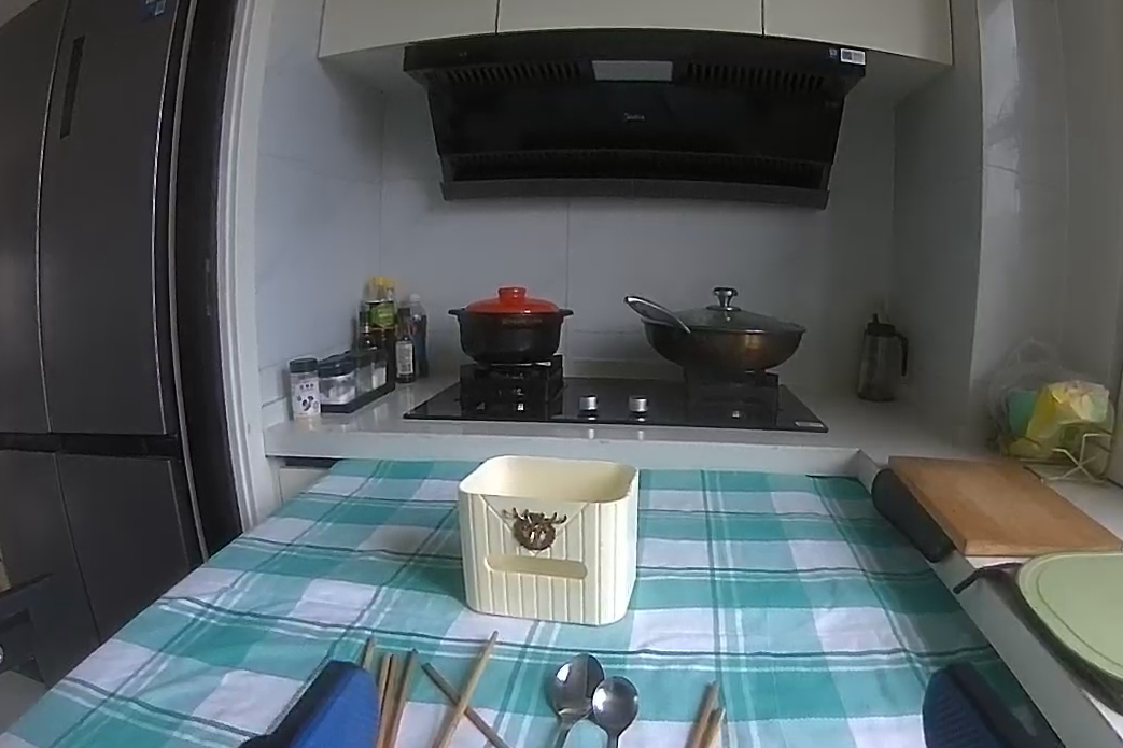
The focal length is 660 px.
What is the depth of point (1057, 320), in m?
1.039
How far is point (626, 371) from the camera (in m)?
1.593
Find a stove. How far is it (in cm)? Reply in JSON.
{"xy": [536, 392], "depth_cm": 127.3}
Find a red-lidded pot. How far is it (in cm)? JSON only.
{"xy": [506, 328], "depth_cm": 123.5}
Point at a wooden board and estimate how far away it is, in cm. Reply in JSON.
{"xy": [991, 504], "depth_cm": 73.3}
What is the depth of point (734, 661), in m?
0.567
